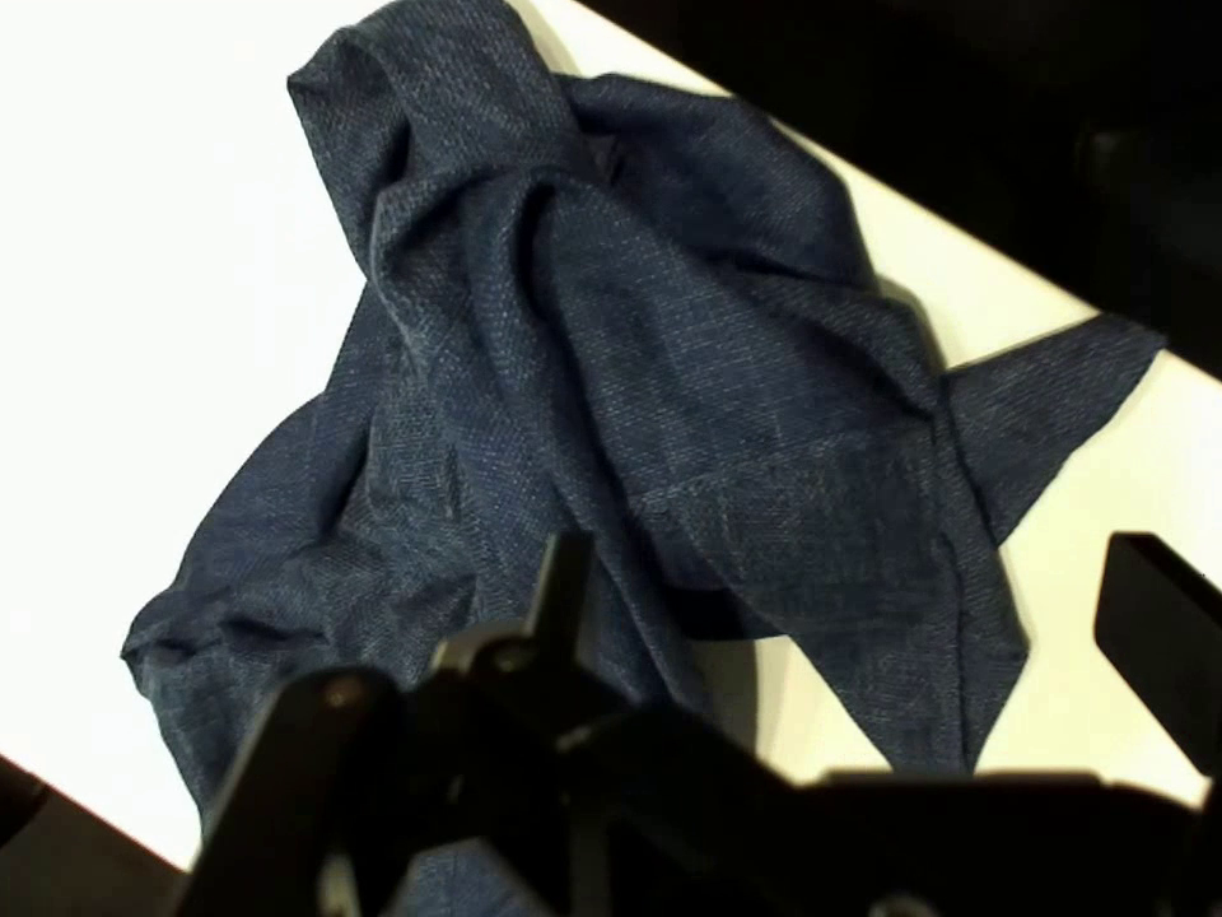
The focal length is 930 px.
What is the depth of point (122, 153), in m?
0.58
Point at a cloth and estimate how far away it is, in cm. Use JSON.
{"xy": [738, 358], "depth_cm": 44.5}
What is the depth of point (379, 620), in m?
0.61
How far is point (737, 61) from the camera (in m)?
1.23
